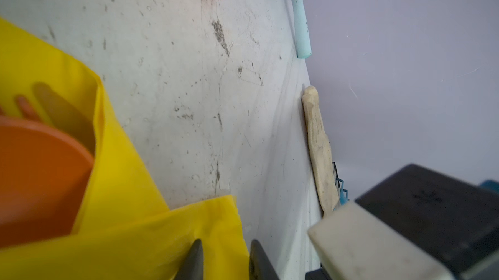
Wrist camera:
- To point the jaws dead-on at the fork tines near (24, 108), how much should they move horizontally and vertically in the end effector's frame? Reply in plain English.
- The sideways and vertical offset from the gripper's axis to the fork tines near (24, 108) is 5.9 centimeters left and 7.2 centimeters up.
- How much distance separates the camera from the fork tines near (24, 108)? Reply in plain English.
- The image puts the fork tines near (24, 108) at a depth of 5.4 centimeters.
